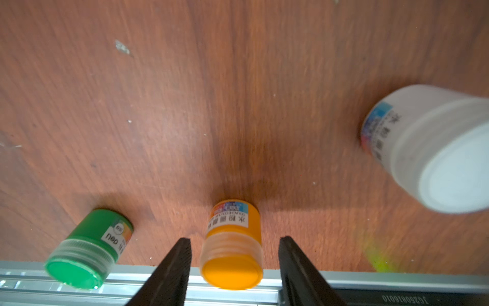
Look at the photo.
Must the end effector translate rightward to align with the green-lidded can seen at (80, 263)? nope
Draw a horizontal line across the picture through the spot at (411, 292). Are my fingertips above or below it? above
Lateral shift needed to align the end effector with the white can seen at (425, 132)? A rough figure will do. right: 2 inches
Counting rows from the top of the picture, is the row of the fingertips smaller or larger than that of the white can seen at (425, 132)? larger
